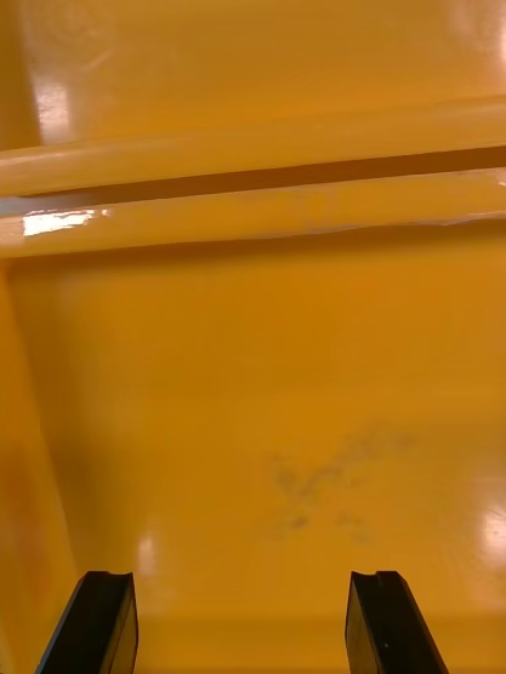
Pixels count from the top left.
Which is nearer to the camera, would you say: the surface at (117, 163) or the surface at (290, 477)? The surface at (117, 163) is nearer.
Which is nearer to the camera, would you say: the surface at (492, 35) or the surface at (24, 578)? The surface at (492, 35) is nearer.
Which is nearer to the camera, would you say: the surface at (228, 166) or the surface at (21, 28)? The surface at (228, 166) is nearer.
